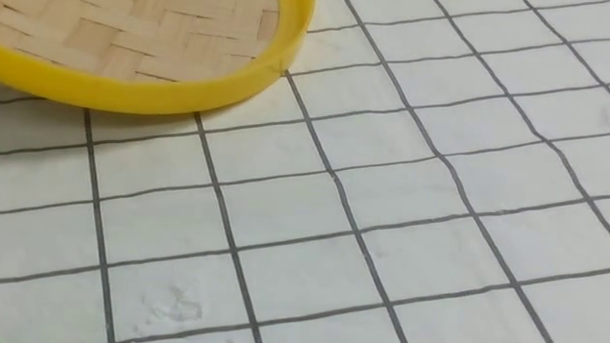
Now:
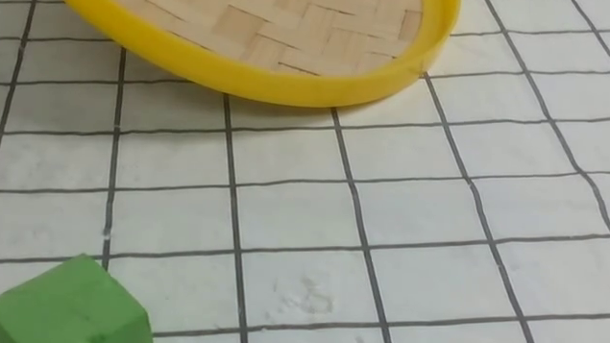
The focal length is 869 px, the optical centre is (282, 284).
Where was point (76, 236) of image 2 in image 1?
out of view
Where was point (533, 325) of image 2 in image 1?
[399, 309]
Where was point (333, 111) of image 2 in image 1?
[196, 116]
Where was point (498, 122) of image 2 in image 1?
[358, 113]
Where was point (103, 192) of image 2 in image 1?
out of view
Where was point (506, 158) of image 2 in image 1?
[368, 147]
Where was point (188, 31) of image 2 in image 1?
[39, 47]
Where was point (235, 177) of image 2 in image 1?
[99, 191]
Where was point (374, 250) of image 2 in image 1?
[242, 251]
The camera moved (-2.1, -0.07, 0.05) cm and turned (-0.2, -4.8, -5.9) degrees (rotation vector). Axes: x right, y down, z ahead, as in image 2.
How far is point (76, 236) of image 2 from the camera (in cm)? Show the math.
Match in image 1: out of view, so can't triangulate
Depth by eye ~ 32.6 cm
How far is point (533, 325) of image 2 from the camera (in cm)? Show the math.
Match in image 1: (399, 309)
Lens distortion: small
Without the rotation = (399, 309) rotated by (0.2, 4.8, 5.9) degrees = (471, 322)
Disparity in x = 471 - 533 = -62 px
Pixels from centre = 471 - 282 = 189 px
Depth = (focal length * move right - pixels from centre * move ahead) / disparity = (869 * (-2.1) - 189 * 0.05) / (-62) = (-1824.9 - 9.45) / (-62) = -1834.35 / (-62) = 29.6 cm
